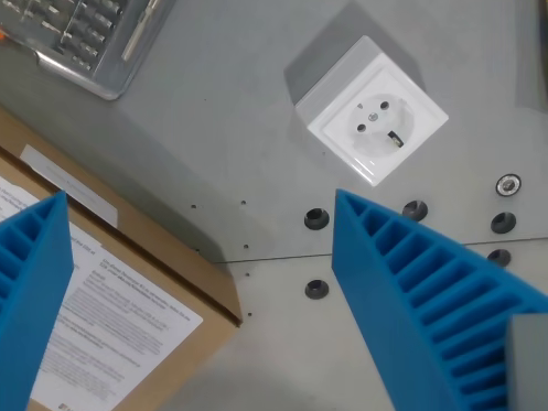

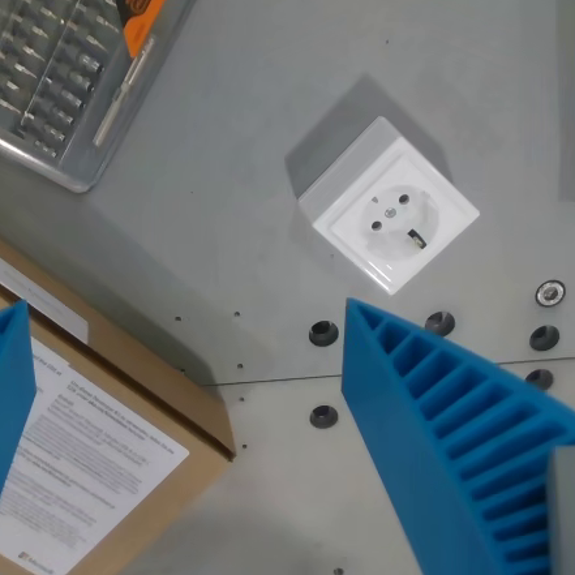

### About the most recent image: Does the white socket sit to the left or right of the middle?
Right.

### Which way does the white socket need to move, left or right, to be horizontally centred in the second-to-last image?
Left.

